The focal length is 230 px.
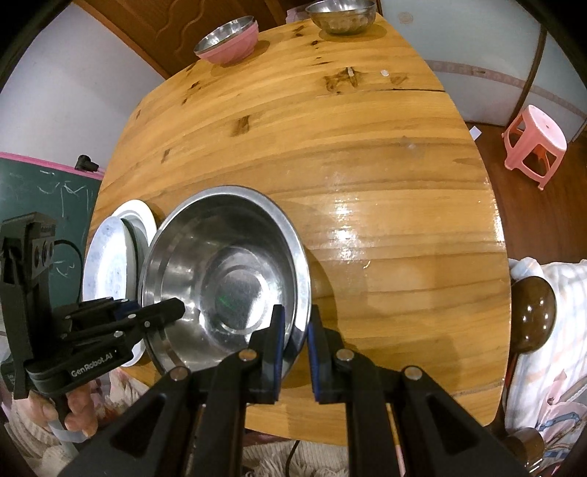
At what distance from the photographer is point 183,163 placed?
246mm

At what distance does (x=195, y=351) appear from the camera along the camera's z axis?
15.2cm

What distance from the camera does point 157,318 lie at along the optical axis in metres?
0.139

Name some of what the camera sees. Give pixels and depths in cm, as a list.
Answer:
- stainless steel bowl (227, 264): 17.2 cm

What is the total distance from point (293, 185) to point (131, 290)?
194 millimetres

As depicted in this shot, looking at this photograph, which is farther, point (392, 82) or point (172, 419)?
point (392, 82)

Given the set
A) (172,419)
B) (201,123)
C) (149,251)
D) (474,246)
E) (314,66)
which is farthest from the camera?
(201,123)

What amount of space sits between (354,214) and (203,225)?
116 mm

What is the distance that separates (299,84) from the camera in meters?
0.215

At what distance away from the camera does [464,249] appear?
13.0 centimetres

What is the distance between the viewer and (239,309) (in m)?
0.163

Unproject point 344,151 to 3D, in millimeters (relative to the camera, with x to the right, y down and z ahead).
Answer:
(44, -87, 176)

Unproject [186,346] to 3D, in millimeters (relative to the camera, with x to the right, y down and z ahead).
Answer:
(-85, 74, 152)

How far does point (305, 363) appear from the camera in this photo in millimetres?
152

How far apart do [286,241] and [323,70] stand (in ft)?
0.796

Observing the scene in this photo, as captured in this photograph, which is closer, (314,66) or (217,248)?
(217,248)

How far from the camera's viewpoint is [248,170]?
0.674 feet

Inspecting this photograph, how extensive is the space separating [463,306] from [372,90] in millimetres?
221
